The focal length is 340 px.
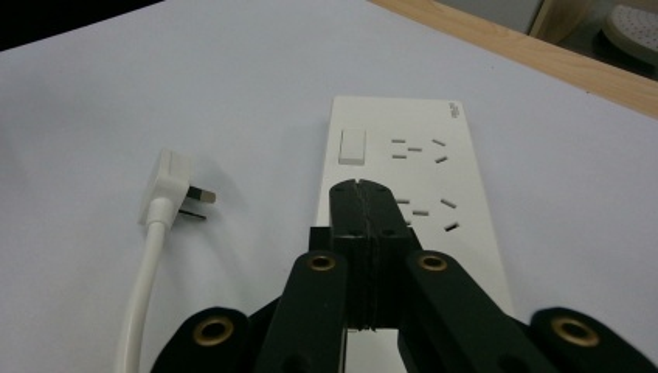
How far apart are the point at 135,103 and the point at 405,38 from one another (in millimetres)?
246

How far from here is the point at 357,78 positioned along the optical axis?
281 mm

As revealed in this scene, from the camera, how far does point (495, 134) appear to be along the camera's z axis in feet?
0.768

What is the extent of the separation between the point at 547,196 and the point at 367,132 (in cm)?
11.4

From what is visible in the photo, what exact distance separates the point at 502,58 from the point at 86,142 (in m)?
0.340

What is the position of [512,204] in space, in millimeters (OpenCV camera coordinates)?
(108, 11, 197)

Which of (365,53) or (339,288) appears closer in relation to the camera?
(339,288)

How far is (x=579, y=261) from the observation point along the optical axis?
0.173 meters

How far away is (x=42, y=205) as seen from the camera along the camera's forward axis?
0.667ft

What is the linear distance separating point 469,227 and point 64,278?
0.205m

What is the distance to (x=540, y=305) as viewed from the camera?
159 mm

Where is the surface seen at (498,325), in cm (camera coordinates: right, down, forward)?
(2.6, 2.2, 5.2)

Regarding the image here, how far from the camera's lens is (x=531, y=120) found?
242 millimetres

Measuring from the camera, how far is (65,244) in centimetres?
18.5

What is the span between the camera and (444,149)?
0.625 feet

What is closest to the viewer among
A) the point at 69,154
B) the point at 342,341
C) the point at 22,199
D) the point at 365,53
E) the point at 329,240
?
the point at 342,341

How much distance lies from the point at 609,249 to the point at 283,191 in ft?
0.594

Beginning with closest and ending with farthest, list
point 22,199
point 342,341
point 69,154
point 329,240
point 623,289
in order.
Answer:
1. point 342,341
2. point 329,240
3. point 623,289
4. point 22,199
5. point 69,154

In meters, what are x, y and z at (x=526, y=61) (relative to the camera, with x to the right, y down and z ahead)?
(0.194, -0.122, 0.327)

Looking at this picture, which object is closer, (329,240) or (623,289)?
(329,240)

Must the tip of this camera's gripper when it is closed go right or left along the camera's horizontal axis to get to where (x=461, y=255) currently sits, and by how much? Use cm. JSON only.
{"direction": "right", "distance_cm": 5.0}

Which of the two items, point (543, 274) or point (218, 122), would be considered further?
point (218, 122)

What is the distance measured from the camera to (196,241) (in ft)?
0.607

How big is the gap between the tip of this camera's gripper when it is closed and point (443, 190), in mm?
78

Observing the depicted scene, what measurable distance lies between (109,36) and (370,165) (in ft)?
1.048

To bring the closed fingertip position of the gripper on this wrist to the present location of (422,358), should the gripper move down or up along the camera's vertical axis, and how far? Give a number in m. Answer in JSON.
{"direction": "down", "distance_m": 0.025}

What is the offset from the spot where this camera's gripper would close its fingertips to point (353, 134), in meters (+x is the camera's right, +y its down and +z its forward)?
(0.006, -0.037, 0.086)
